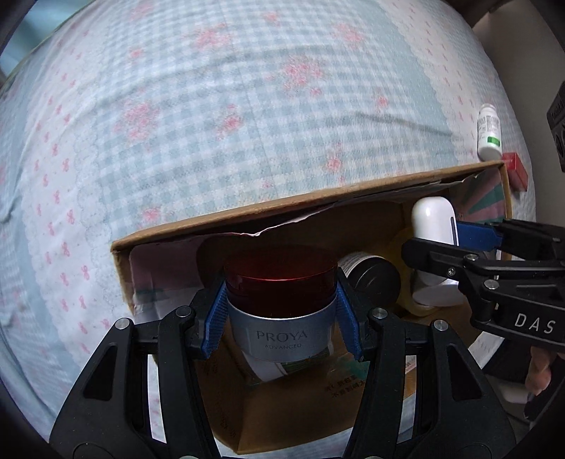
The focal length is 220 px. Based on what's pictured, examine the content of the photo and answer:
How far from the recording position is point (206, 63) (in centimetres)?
16.5

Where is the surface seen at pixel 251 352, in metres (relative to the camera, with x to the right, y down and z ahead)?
(-0.015, 0.065, 0.089)

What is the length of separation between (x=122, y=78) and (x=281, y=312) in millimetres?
262

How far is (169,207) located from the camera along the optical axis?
6.50 inches

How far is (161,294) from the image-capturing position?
0.097m

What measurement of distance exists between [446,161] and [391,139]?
0.101 metres

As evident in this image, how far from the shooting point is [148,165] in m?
0.160

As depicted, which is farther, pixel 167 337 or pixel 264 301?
pixel 264 301

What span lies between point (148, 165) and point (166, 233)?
0.397 ft

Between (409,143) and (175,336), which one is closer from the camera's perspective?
(175,336)

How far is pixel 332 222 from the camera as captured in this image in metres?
0.183

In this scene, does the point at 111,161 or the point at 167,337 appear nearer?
the point at 167,337

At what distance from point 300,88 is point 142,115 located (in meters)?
0.153

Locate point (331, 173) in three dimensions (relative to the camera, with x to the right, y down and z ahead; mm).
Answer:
(44, -39, 189)

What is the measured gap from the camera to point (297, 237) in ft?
0.586

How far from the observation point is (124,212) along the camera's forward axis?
15.7 cm

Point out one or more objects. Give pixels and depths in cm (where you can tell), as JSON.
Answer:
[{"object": "PROYA cream jar", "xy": [281, 300], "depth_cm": 8.2}, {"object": "black-lidded jar", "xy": [376, 279], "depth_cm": 14.9}, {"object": "white case", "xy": [433, 219], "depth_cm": 10.6}, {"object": "small red box", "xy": [514, 168]}, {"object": "open cardboard box", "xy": [283, 208], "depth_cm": 8.3}]

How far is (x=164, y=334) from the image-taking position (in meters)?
0.061
